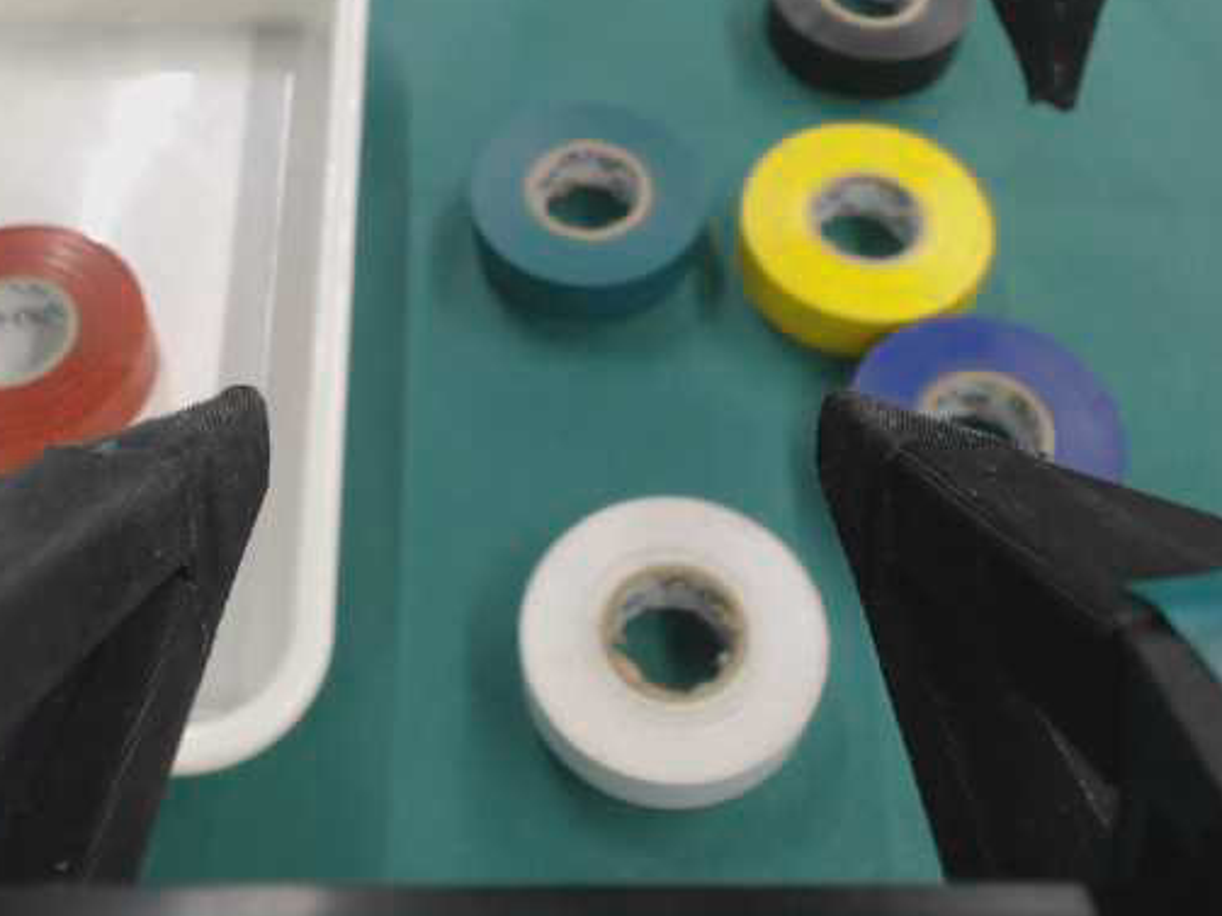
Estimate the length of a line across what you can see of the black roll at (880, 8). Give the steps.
Actual size ≈ 6.6 cm
Edge pixels: (771, 8), (970, 8)
Size in the image = 970 − 771 = 199 px
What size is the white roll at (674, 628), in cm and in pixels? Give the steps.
Actual size ≈ 7.9 cm
Edge pixels: (674, 499), (674, 807)
Size in the image = 807 − 499 = 308 px
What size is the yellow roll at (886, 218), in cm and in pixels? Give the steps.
Actual size ≈ 7.8 cm
Edge pixels: (745, 279), (975, 181)
Size in the image = √((975 − 745)² + (279 − 181)²) = 250 px
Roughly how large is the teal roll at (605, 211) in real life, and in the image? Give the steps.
Actual size ≈ 6.9 cm
Edge pixels: (472, 211), (705, 211)
Size in the image = 705 − 472 = 233 px
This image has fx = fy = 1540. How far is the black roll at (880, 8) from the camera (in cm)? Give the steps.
Distance from the camera = focal length × actual size / size in the image = 1540 × 6.6 / 199 = 51.1 cm
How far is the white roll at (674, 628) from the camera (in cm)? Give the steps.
Distance from the camera = focal length × actual size / size in the image = 1540 × 7.9 / 308 = 39.5 cm
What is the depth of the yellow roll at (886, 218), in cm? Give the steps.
Distance from the camera = focal length × actual size / size in the image = 1540 × 7.8 / 250 = 48.0 cm
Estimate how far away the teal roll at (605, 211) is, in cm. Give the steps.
Distance from the camera = focal length × actual size / size in the image = 1540 × 6.9 / 233 = 45.6 cm
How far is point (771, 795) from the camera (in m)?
0.383
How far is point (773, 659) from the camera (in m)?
0.378
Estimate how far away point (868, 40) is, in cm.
50.1
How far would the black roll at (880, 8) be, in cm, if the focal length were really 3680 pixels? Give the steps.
Distance from the camera = focal length × actual size / size in the image = 3680 × 6.6 / 199 = 122.1 cm
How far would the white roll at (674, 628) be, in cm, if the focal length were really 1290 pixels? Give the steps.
Distance from the camera = focal length × actual size / size in the image = 1290 × 7.9 / 308 = 33.1 cm
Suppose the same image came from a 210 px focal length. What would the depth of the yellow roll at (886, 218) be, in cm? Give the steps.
Distance from the camera = focal length × actual size / size in the image = 210 × 7.8 / 250 = 6.6 cm
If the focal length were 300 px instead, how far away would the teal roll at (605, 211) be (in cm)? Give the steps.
Distance from the camera = focal length × actual size / size in the image = 300 × 6.9 / 233 = 8.9 cm
